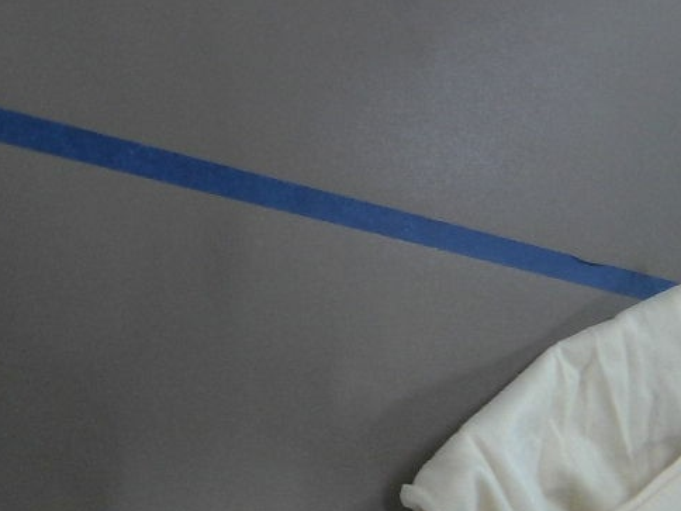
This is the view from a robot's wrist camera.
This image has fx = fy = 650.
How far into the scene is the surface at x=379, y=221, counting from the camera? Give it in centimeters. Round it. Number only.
21
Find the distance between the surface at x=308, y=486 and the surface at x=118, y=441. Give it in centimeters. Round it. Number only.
5
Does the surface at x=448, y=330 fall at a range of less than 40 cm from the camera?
Yep.
